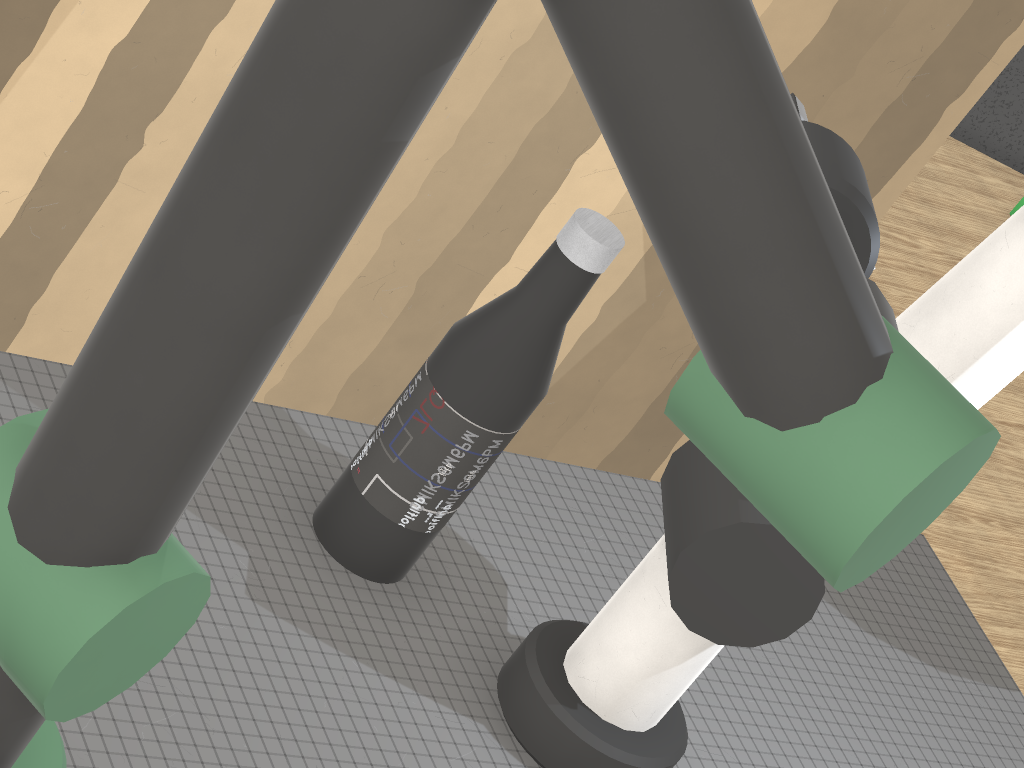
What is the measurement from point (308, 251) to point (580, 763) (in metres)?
0.530

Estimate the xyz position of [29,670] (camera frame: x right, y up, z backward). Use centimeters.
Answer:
(-19.1, -11.3, -120.2)

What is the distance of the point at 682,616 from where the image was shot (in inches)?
59.53

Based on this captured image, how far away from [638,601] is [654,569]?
1.9 centimetres

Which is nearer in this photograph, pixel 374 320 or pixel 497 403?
pixel 497 403

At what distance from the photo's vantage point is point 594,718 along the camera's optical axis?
5.123ft

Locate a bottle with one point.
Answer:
(460, 410)

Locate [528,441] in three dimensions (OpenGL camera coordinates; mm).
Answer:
(12, -40, -2136)

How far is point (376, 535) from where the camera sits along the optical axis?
1586 millimetres

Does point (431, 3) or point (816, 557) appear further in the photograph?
point (816, 557)

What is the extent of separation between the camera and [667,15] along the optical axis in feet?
3.341

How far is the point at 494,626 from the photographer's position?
1.639 metres

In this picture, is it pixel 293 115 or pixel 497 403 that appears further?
pixel 497 403

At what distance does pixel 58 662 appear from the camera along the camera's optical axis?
1191 millimetres

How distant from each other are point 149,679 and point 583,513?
0.409 metres

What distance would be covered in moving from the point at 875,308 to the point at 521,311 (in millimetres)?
430

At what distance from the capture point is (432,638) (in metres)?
1.597

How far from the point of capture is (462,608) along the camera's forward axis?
5.360 feet
